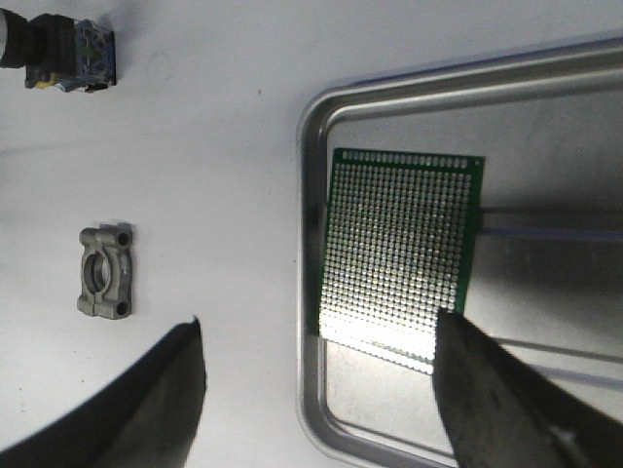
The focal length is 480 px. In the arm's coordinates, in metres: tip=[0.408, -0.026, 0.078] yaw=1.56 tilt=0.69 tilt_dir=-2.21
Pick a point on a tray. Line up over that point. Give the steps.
Tray: at (539, 112)
Spot straight below the gripper: (428, 312)
Offset right in the image ≈ 0.039 m
Offset up in the image ≈ 0.065 m
Image right, in the arm's axes = (cos(yaw), sin(yaw)) = (cos(1.56), sin(1.56)) = (0.011, 1.000)
Image up, in the arm's axes = (-sin(yaw), cos(yaw)) = (-1.000, 0.011)
Move = offset right × image right + offset up × image up = 0.039 × (0.011, 1.000) + 0.065 × (-1.000, 0.011) = (-0.065, 0.040) m
Goal = tip + move = (0.408, -0.026) + (-0.065, 0.040) = (0.343, 0.014) m
Length of the move = √((-0.065)² + 0.040²) = 0.076 m
Lined up before moving (within 0.02 m)? 0.076 ≥ 0.02, so no
